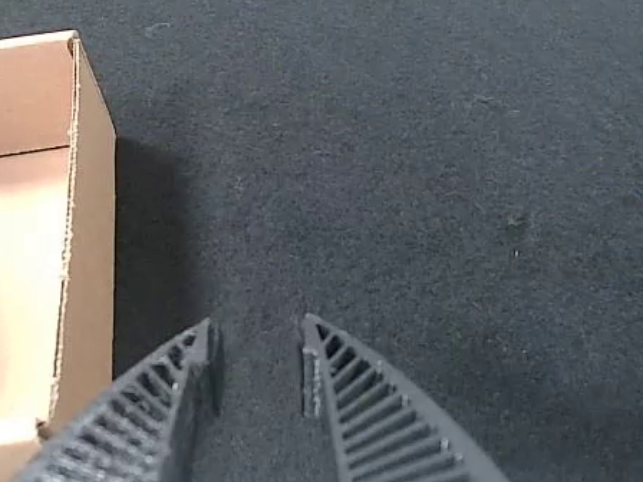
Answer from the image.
Q1. Check if pixel 481,16 is closer to camera than pixel 622,172. (Y/N)
A1. N.

Q2. Less than 0.18 metres from the camera: is that where pixel 253,294 is? (Y/N)
A2. N.

Q3. Pixel 477,223 is how far from the camera? Answer in a sentence.
A3. The distance between the camera and pixel 477,223 comes out to 0.241 metres.

Q4. Estimate the distance from the camera to pixel 504,231. Answer in a sentence.
A4. Pixel 504,231 is at a depth of 0.238 metres.

Q5. What is the depth value of pixel 557,174? Answer in a sentence.
A5. The scene depth at pixel 557,174 is 0.252 metres.

